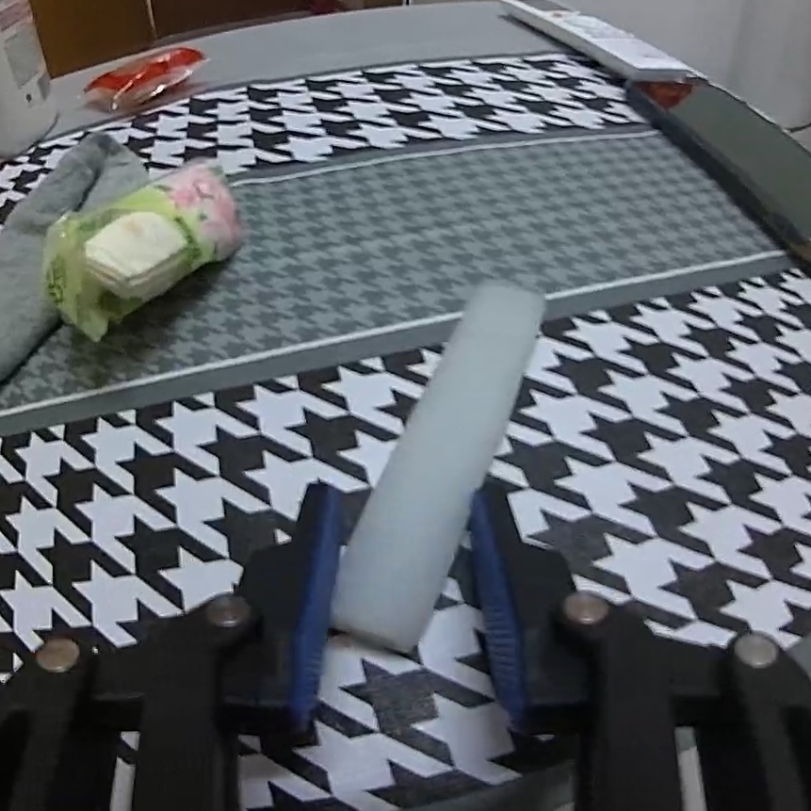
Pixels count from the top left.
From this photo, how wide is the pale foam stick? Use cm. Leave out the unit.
2.2

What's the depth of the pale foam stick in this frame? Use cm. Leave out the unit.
12.1

